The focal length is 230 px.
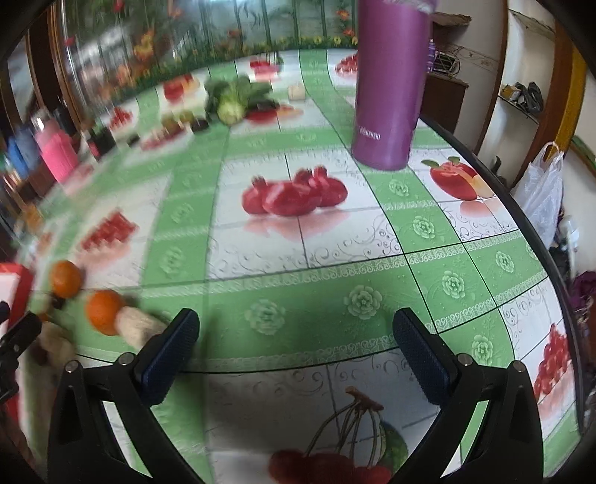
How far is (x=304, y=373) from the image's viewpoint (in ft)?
0.342

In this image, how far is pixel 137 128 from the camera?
0.374 meters

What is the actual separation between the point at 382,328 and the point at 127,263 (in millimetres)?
195

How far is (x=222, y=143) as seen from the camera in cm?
25.5

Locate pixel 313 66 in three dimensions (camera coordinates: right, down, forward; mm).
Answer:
(37, -374, 370)

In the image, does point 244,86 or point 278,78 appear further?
point 278,78

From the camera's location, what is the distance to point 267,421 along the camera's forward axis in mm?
89

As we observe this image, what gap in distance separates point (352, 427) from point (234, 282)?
11.0cm

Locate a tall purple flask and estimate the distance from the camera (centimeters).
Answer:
[389,82], 13.6 centimeters

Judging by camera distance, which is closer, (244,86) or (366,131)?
(366,131)

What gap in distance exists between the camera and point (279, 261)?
0.486 ft

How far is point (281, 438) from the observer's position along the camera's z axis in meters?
0.082

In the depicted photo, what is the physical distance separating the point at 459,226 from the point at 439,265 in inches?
2.04

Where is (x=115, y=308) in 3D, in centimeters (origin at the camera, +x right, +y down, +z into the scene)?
(-11.4, 4.0, 10.8)

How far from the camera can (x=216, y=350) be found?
11.4 cm

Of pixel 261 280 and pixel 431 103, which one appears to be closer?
pixel 261 280

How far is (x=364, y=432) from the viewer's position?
0.081 metres

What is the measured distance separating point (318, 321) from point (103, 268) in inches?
7.41
